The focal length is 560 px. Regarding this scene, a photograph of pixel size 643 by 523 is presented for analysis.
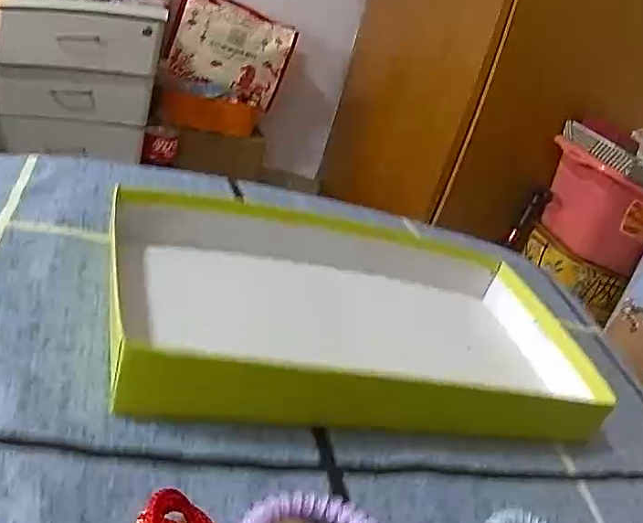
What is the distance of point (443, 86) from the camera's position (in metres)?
1.227

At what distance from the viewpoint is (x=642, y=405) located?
38.7 cm

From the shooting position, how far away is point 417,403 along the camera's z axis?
0.235 meters

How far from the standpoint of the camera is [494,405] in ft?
0.827

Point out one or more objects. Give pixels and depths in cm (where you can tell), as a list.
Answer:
- open green box [328,394]: 21.7 cm
- wooden wardrobe [547,1]

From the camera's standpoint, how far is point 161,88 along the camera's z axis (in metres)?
1.509

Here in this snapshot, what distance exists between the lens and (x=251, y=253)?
0.342 m

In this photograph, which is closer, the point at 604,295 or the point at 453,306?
the point at 453,306

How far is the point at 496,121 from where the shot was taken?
1.139 meters

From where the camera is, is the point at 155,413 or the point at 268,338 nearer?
the point at 155,413

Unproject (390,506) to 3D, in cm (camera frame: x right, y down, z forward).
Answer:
(3.0, 9.1, 20.1)

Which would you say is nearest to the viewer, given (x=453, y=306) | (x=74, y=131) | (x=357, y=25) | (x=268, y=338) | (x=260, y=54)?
(x=268, y=338)

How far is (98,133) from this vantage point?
1.295 m

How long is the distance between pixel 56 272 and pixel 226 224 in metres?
0.106

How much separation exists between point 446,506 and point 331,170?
1.703 meters

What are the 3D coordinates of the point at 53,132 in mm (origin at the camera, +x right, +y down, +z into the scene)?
(-622, -348, 1250)

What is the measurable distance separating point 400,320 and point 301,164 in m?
1.682

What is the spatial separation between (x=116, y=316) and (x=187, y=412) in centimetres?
4.5
